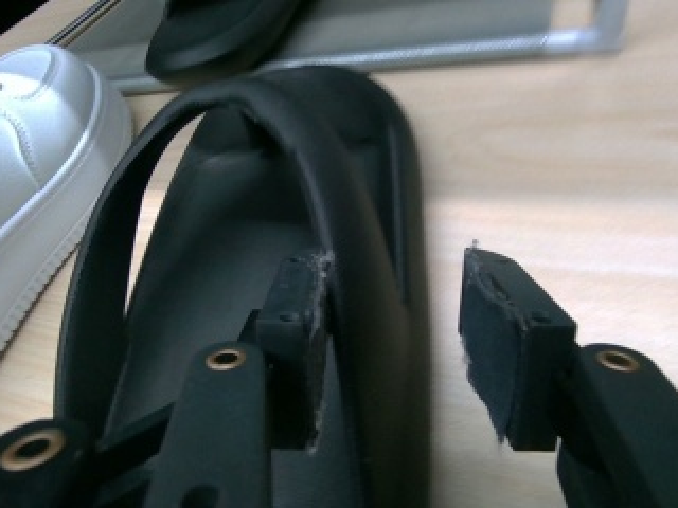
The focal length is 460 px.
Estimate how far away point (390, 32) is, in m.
0.27
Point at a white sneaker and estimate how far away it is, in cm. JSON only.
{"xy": [20, 132], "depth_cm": 21.8}
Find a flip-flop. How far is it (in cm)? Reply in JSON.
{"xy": [255, 212], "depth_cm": 19.9}
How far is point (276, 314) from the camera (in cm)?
7.4
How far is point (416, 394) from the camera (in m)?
0.14
